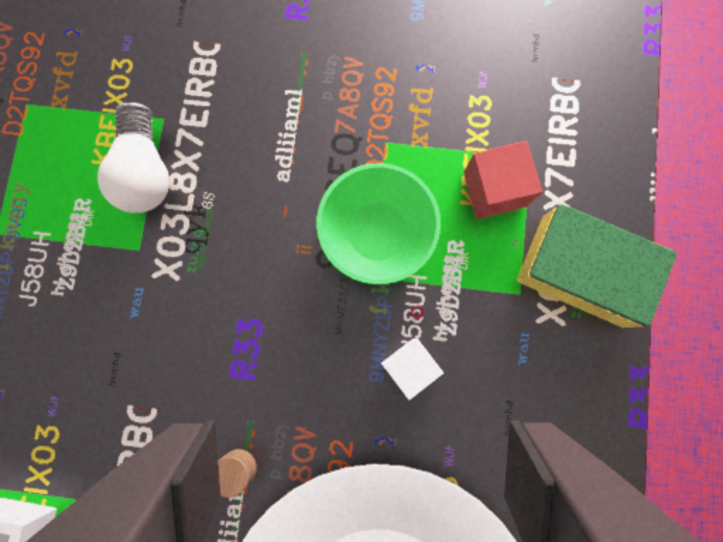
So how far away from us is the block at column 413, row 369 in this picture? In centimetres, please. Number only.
34.5

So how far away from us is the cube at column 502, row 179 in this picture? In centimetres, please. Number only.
35.4

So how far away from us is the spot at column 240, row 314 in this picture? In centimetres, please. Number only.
38.3

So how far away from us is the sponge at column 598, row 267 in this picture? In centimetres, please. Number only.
34.8

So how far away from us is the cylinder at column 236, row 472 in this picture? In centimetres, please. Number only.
34.1

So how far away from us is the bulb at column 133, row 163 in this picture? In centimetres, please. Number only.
35.3

